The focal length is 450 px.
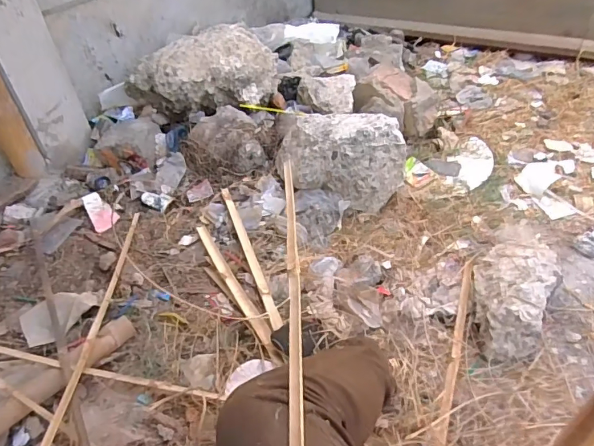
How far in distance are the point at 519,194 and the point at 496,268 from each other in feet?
1.184

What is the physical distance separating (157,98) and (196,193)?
34.5cm

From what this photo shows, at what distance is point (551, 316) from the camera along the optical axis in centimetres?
98.1

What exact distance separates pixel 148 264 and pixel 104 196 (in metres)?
0.328

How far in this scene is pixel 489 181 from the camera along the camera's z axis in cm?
127.8

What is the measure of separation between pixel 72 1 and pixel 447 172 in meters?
1.211

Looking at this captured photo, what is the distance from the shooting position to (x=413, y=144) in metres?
1.378

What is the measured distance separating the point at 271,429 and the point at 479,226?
0.920 meters

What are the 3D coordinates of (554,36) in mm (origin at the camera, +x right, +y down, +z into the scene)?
(924, -670, 1620)

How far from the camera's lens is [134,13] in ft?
4.871

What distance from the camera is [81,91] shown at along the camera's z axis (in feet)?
4.789

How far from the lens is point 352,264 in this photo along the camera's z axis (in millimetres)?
1096

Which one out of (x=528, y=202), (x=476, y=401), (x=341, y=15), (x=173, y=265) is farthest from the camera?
(x=341, y=15)

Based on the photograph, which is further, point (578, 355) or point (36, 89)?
point (36, 89)

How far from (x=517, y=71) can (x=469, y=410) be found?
4.522ft

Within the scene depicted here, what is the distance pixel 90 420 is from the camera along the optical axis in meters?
0.829

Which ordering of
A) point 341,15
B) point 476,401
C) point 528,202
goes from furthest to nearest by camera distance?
point 341,15 > point 528,202 > point 476,401

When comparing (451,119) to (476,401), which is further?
(451,119)

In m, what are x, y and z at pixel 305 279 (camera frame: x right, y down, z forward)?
(0.021, 0.131, 1.053)

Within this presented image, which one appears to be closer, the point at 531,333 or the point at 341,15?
the point at 531,333

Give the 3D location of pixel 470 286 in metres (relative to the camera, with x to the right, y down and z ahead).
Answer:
(0.385, 0.142, 1.005)

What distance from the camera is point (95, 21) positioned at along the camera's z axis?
1.413 metres

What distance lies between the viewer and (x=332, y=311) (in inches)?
38.35
